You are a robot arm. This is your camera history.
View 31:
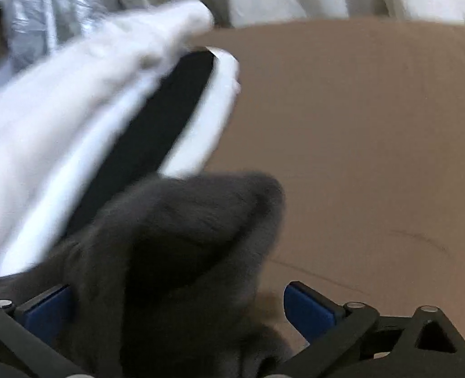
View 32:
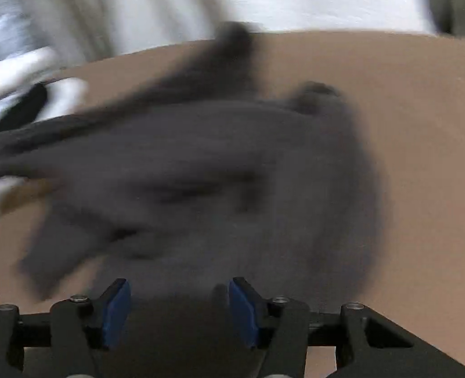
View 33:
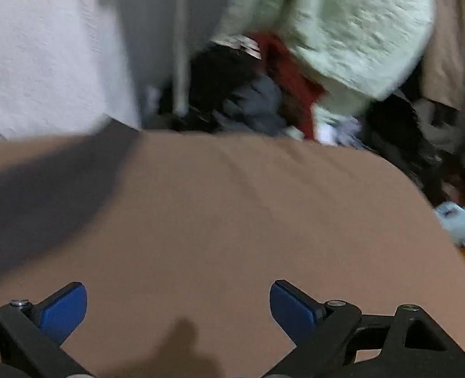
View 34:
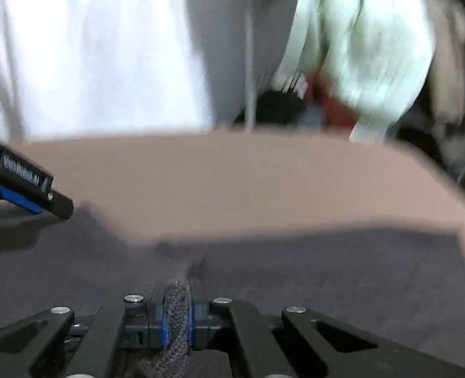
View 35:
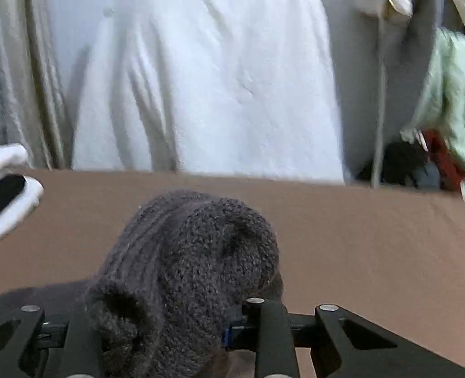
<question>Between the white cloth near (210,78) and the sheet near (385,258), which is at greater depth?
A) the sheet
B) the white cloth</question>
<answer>B</answer>
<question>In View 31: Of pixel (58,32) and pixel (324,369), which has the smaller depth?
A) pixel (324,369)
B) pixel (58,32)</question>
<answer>A</answer>
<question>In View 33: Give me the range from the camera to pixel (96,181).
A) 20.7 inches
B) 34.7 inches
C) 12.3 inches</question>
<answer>C</answer>
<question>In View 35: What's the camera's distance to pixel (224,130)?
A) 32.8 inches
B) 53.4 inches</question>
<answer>A</answer>
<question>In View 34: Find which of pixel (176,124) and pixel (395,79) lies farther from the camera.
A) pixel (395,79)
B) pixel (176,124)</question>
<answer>A</answer>
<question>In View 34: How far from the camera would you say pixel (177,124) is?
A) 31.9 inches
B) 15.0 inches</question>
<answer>A</answer>
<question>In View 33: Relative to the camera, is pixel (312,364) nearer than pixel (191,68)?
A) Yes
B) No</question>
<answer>A</answer>
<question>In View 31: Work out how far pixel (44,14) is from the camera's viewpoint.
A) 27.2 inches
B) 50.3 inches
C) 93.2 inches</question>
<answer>A</answer>
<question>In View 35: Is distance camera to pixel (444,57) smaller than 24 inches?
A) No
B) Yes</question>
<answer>A</answer>
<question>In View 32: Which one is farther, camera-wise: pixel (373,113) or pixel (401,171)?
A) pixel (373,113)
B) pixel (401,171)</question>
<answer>A</answer>
